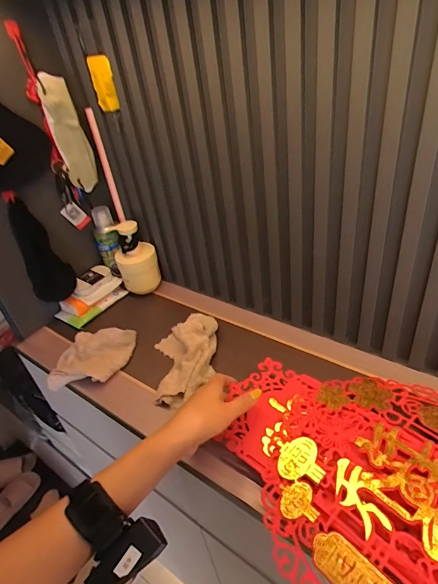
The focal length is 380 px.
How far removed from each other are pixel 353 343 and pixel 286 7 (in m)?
0.440

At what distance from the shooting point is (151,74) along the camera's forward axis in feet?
1.742

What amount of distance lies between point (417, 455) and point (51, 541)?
1.220 ft

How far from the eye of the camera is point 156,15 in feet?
1.562

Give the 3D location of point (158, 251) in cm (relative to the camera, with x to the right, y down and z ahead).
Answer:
(-11.9, -7.9, 75.4)

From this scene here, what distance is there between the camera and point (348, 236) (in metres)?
0.491

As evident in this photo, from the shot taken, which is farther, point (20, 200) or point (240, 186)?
point (20, 200)

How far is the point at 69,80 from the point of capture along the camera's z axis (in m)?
0.615

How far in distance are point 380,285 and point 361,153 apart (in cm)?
17.3

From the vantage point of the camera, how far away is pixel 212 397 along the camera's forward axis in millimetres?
436

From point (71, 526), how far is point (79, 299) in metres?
0.440

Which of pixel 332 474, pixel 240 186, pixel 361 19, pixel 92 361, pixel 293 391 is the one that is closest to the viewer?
pixel 361 19

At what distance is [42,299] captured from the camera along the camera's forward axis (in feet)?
2.291

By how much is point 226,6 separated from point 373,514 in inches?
21.75

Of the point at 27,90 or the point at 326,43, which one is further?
the point at 27,90

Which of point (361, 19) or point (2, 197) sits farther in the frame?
point (2, 197)

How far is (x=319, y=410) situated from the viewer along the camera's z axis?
0.467m

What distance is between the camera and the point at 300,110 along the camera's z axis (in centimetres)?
44.0

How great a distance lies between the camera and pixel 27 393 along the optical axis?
0.818 metres

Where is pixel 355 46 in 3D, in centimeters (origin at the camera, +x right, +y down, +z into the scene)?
(13.3, -23.9, 37.2)

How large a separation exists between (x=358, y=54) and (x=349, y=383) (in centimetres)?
37.8

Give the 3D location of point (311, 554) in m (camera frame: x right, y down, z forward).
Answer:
(0.088, 0.249, 0.363)

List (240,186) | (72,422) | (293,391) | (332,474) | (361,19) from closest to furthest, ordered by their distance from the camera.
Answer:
1. (361,19)
2. (332,474)
3. (293,391)
4. (240,186)
5. (72,422)
